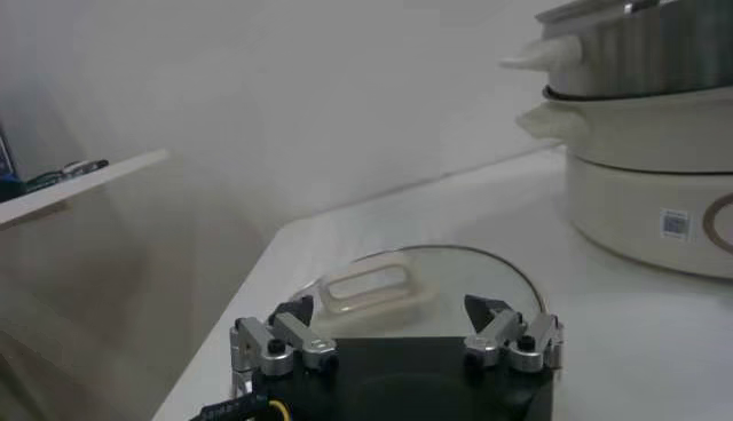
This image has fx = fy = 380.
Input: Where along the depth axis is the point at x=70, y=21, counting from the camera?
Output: 62.8 cm
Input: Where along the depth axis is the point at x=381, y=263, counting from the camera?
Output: 32.8 cm
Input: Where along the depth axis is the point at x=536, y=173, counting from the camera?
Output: 58.4 cm
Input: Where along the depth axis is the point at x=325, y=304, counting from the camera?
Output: 33.5 cm
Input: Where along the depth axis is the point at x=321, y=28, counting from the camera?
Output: 61.8 cm
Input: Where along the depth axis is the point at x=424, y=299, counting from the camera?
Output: 32.4 cm
